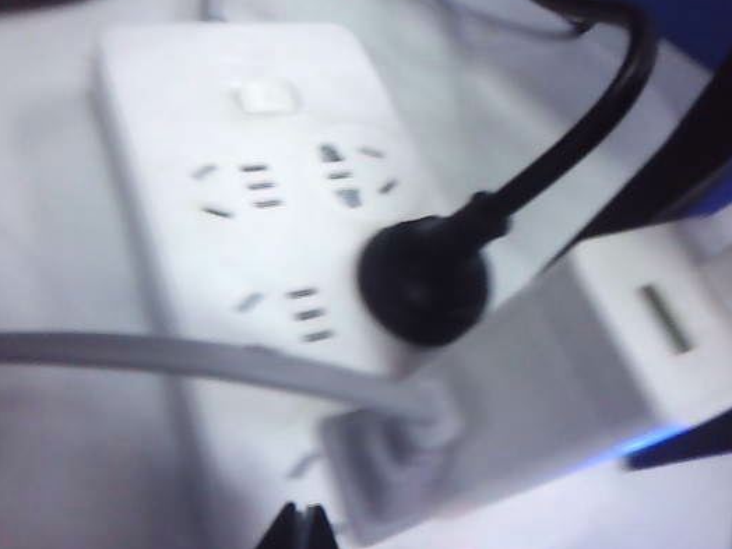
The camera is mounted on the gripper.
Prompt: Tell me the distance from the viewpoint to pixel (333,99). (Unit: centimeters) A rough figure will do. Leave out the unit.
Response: 21

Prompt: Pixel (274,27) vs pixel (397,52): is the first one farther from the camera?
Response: no

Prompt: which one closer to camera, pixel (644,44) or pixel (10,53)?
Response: pixel (644,44)

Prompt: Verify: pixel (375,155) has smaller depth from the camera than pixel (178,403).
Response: no

